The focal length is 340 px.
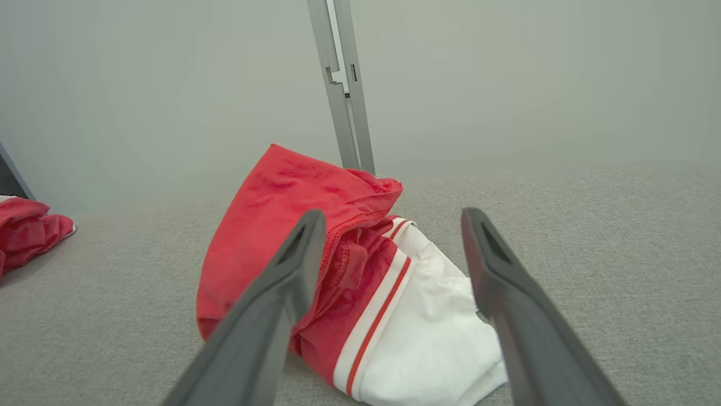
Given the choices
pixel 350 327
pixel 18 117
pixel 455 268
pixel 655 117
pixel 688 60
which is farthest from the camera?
pixel 18 117

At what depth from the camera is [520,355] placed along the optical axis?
0.07 m

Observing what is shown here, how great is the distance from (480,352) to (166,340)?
24.7cm

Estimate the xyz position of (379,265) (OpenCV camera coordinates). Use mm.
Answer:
(13, 43, 233)

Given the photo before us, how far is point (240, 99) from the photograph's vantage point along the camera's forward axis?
30.99 inches

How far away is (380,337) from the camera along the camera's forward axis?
0.21 meters

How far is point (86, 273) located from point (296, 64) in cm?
52.7

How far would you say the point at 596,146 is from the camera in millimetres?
693

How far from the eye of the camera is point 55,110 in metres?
0.89

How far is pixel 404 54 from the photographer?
0.68 meters

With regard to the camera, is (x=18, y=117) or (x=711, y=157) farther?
(x=18, y=117)

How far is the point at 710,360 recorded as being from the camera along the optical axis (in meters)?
0.19

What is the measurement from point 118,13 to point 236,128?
1.115ft

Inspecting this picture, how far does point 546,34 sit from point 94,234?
2.691ft

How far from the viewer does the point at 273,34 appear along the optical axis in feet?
2.32

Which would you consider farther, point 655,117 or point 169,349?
point 655,117

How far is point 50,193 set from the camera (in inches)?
40.43

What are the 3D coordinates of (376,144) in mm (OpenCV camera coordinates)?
(39, -134, 783)

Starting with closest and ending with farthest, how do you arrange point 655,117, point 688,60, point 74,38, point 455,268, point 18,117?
point 455,268
point 688,60
point 655,117
point 74,38
point 18,117

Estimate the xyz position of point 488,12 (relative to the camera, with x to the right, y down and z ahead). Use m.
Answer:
(0.241, -0.358, 0.615)

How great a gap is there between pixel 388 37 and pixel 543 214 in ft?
1.60

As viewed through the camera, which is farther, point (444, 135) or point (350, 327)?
point (444, 135)

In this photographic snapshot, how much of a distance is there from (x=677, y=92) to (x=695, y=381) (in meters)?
0.69
